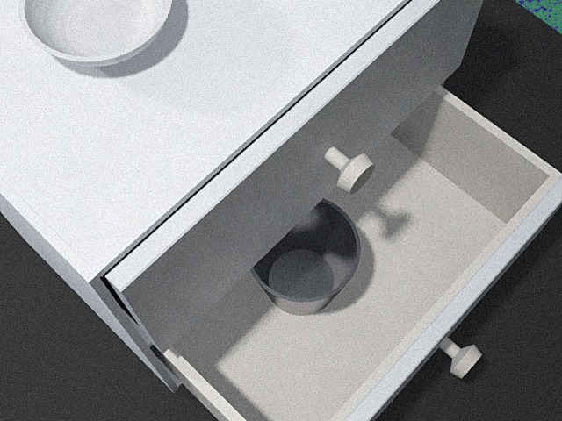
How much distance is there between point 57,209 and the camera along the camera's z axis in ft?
1.195

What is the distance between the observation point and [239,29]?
41.0 cm

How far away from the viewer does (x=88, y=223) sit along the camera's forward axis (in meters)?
0.361

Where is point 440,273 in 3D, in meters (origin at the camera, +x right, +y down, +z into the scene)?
(0.141, 0.056, 0.639)

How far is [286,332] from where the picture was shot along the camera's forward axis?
0.618m

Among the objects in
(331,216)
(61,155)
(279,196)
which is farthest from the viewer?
(331,216)

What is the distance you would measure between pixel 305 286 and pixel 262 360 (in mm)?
74

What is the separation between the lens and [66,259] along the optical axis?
35.2cm

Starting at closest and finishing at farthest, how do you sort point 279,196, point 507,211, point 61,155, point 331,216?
1. point 61,155
2. point 279,196
3. point 331,216
4. point 507,211

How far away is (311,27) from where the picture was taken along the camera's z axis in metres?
0.410

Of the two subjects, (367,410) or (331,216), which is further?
(331,216)

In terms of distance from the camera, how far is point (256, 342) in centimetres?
61.5

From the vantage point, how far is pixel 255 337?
617 mm

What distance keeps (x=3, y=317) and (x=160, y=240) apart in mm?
336

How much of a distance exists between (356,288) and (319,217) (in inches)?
3.17

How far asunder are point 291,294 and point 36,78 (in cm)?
30.8

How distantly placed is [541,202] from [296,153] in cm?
21.4

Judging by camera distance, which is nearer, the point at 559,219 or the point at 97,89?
the point at 97,89

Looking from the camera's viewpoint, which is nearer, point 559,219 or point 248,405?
point 248,405

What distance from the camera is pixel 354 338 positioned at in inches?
24.23

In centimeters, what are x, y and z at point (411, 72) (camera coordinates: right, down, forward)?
(8.7, -9.2, 47.9)

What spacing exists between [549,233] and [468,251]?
0.081m

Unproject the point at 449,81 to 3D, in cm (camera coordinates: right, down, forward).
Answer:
(17.1, -13.2, 73.4)
